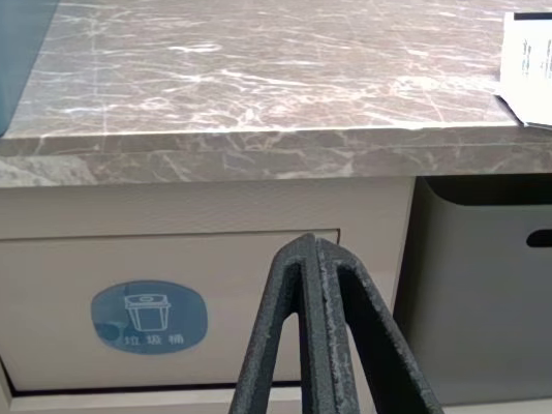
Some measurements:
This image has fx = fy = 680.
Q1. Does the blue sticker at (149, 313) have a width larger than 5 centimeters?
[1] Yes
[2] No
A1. 1

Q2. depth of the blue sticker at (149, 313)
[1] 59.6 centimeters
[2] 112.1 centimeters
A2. 1

